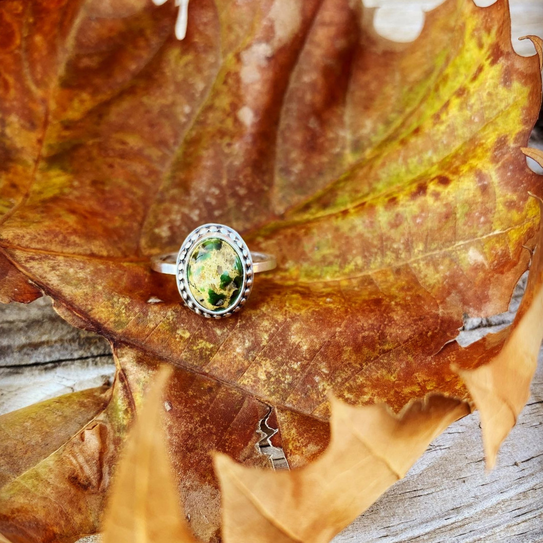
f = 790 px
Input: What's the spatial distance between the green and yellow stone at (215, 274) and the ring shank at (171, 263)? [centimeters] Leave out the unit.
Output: 0.8
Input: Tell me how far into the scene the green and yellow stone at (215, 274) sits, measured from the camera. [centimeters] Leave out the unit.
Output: 13.3
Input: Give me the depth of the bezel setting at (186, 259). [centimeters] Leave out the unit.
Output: 12.9
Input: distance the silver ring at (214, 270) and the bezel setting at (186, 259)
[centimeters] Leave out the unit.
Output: 0.6
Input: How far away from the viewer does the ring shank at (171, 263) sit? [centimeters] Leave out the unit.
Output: 13.0
